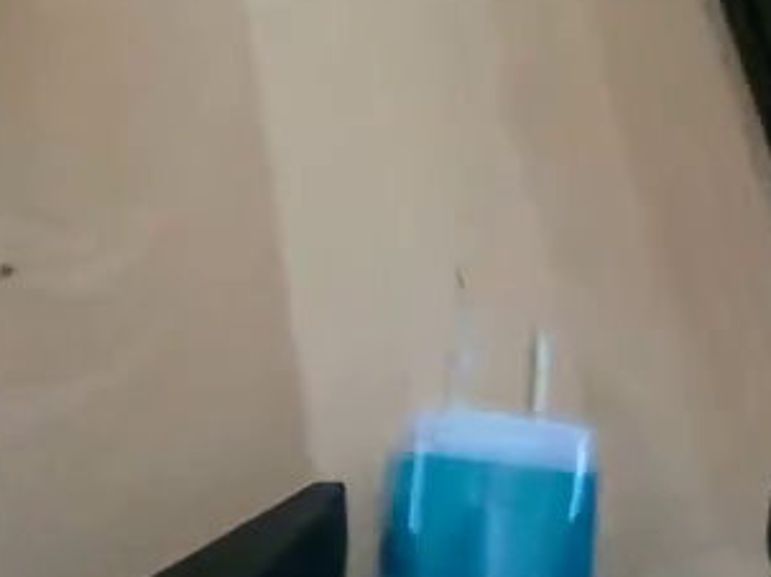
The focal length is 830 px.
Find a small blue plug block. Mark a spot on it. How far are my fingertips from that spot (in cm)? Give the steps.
Where the fingertips would meet: at (573, 519), depth ≈ 10.9 cm
Small blue plug block: at (488, 568), depth ≈ 10.2 cm
Ahead = object depth - fingertip depth = 10.2 - 10.9 = -0.7 cm
Right of the fingertips ≈ -1.1 cm
Down from the fingertips ≈ 0.5 cm
Total distance = √(ahead² + right² + down²) = √((-0.7)² + (-1.1)² + 0.5²) = 1.4 cm
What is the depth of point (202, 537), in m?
0.12
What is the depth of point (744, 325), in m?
0.16
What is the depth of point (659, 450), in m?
0.14
